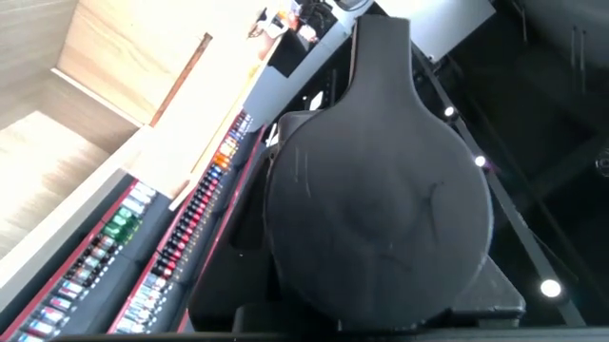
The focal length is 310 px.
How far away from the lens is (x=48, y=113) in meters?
0.694

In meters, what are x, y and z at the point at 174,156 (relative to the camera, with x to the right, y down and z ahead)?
(-0.364, -0.037, 0.872)

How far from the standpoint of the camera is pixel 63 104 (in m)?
0.739

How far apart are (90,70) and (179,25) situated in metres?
0.250

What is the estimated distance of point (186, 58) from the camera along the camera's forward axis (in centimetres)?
68.8

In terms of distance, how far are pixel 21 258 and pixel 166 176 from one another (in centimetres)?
49.0

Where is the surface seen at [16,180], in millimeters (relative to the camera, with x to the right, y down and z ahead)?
(-536, 22, 573)

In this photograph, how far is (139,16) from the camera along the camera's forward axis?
64.5cm

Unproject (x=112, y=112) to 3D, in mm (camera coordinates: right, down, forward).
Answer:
(-471, -140, 760)

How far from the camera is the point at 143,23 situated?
65.2cm

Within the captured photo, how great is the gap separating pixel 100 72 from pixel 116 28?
118mm

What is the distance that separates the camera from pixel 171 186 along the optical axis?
928 mm

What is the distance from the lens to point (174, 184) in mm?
925

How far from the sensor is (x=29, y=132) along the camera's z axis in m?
0.640

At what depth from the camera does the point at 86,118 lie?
2.512 feet

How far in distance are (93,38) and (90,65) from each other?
6.4cm
